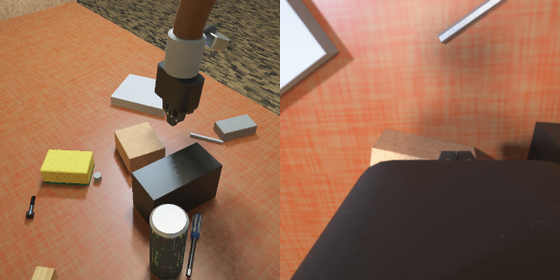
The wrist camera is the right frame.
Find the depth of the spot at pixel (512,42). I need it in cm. It's roughly 20.3cm from the lens.
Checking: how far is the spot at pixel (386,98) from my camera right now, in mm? Estimated at 235mm.
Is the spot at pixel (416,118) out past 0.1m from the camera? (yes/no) Yes
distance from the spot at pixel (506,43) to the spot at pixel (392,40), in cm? About 9.7cm, straight-line.
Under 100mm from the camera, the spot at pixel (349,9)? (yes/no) No
